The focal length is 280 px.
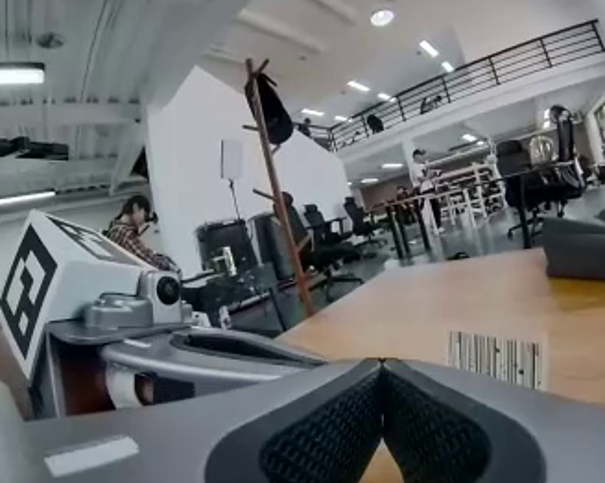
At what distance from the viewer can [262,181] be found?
13.681 feet

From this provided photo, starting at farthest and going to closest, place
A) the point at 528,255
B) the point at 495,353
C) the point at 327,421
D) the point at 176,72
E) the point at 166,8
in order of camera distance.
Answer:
the point at 176,72 → the point at 166,8 → the point at 528,255 → the point at 495,353 → the point at 327,421

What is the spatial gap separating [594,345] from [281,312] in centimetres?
172.0

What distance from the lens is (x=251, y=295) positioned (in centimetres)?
173.9

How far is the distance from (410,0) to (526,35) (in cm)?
250.4

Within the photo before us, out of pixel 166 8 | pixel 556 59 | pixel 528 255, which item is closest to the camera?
pixel 528 255

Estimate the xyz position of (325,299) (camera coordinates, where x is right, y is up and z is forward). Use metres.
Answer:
(0.201, -0.538, 2.571)

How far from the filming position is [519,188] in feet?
4.759

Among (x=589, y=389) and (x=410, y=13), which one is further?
(x=410, y=13)

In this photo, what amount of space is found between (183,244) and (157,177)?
73.7cm

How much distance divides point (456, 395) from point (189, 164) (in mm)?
3597

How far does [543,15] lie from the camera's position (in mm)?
3037

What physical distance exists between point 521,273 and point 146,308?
745mm

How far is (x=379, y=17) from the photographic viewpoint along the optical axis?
4.266m

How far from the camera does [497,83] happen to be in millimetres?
4146

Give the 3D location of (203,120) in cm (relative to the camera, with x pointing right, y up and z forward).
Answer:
(-134.8, 153.8, 353.0)

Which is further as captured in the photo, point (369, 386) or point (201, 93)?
point (201, 93)

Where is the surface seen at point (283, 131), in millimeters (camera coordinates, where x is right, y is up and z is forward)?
(-92, 442, 1105)

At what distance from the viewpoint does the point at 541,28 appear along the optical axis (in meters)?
3.186

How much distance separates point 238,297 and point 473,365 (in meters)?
1.627

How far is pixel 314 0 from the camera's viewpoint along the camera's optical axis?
12.855 feet

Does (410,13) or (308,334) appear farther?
(410,13)

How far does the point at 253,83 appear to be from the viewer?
1.020 meters
